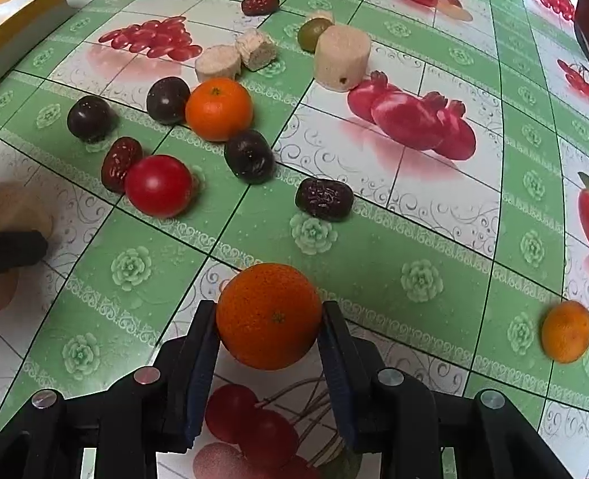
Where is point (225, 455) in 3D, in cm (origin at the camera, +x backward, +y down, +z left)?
(-12.0, 8.8, 2.6)

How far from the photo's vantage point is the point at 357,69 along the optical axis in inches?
7.32

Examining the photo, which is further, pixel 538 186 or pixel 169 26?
pixel 169 26

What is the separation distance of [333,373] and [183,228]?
102 mm

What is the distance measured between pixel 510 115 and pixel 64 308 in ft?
1.008

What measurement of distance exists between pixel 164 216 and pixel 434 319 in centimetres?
13.2

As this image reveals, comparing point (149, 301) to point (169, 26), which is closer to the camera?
point (149, 301)

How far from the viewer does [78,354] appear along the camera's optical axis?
0.129 metres

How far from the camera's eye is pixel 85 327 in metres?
0.134

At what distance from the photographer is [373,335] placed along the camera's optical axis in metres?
0.145

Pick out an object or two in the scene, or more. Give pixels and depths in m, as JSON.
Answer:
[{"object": "tomato", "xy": [158, 185], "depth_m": 0.140}, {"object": "orange", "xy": [269, 316], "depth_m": 0.096}]

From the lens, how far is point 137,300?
0.142 m

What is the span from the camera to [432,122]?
198 millimetres

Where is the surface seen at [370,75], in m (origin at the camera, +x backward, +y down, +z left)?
(-0.212, -0.109, -0.053)

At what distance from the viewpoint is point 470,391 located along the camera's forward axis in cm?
13.7

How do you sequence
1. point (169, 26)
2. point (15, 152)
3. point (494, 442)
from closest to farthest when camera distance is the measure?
point (494, 442), point (15, 152), point (169, 26)

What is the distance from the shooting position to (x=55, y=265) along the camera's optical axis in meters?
0.143

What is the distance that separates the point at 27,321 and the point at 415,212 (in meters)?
0.204
